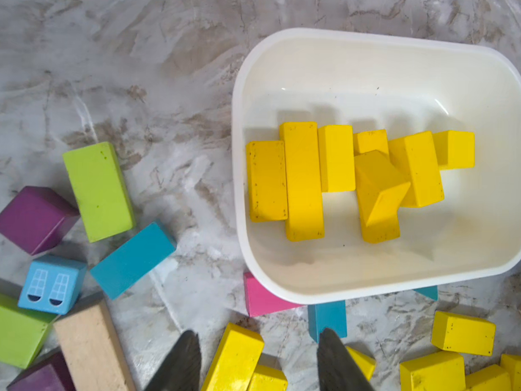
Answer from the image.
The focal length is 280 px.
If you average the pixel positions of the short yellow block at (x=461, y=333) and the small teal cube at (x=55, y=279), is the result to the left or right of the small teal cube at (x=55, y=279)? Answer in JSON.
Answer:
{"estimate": "right"}
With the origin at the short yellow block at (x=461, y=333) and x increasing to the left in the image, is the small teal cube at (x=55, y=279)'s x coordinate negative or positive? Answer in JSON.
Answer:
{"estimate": "positive"}
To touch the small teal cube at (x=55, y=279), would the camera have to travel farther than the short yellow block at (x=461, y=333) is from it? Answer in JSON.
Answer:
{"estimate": "no"}
